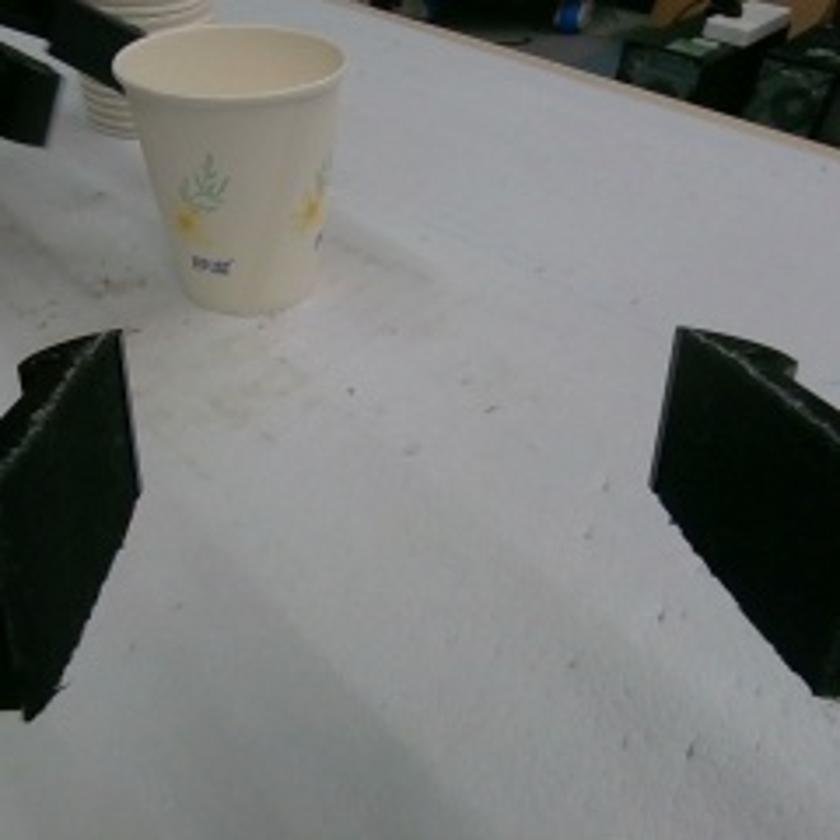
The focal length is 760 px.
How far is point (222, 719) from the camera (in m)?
0.164
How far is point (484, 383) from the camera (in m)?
0.247
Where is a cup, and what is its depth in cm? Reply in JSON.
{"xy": [204, 134], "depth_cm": 22.4}
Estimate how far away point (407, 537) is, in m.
0.201
